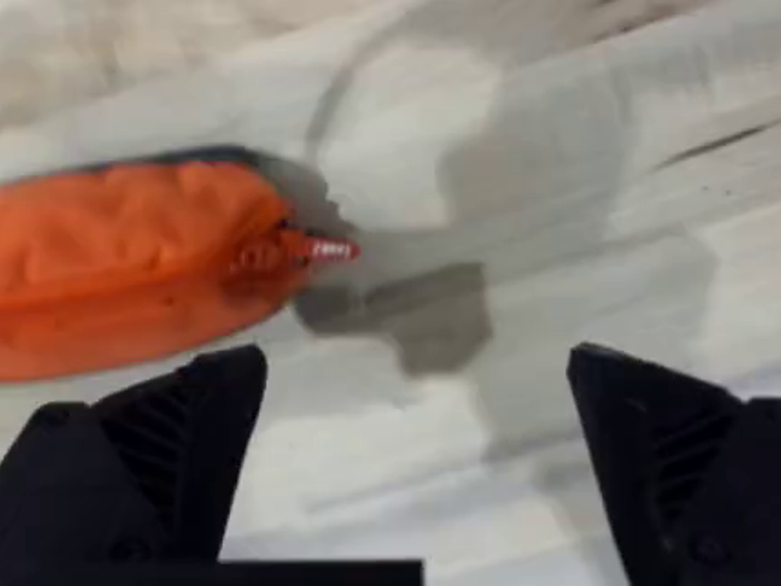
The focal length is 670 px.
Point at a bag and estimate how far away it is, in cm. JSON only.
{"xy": [39, 274], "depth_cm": 22.7}
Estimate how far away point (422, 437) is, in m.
0.335
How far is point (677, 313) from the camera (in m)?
0.315
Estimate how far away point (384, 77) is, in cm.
29.2
